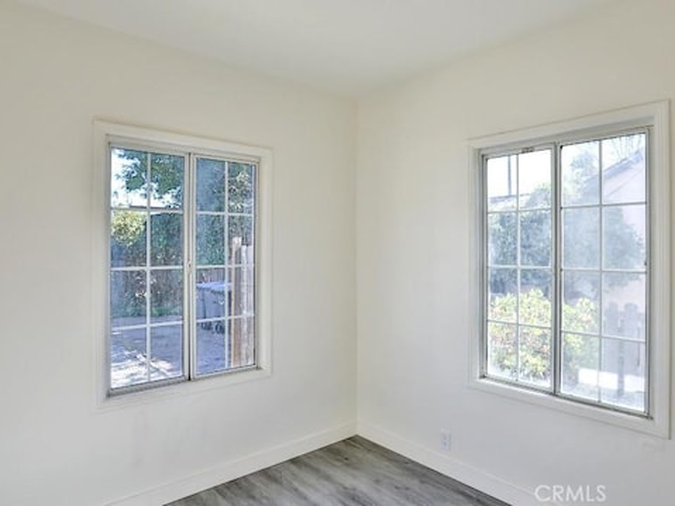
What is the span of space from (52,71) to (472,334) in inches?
113

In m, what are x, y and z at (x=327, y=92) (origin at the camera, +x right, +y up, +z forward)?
(-0.07, 1.28, 3.64)

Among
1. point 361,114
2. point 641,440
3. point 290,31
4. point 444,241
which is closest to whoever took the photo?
point 641,440

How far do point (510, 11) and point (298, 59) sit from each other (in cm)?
135

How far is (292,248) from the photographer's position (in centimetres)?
345

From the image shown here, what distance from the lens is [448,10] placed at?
2409mm

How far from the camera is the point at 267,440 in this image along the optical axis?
3.29 m

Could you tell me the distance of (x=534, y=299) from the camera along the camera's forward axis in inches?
107

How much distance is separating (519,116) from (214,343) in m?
2.44

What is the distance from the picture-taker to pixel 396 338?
3.51 metres

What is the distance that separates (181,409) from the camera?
2.88 metres

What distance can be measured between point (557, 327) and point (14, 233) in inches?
117

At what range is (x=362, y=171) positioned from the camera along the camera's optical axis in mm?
3806

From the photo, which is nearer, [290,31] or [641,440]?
[641,440]

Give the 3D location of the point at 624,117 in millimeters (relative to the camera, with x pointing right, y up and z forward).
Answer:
(1445, 679, 2254)

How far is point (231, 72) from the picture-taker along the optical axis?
10.2ft

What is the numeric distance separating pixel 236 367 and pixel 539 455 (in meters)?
2.01

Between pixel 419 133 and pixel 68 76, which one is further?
pixel 419 133

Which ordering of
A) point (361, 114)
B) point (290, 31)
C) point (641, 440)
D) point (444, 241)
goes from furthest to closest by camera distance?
point (361, 114) → point (444, 241) → point (290, 31) → point (641, 440)

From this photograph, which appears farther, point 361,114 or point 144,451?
point 361,114

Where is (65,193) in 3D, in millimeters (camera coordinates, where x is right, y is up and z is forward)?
(-1456, 317, 2492)

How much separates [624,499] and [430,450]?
49.3 inches

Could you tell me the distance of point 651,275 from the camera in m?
2.21
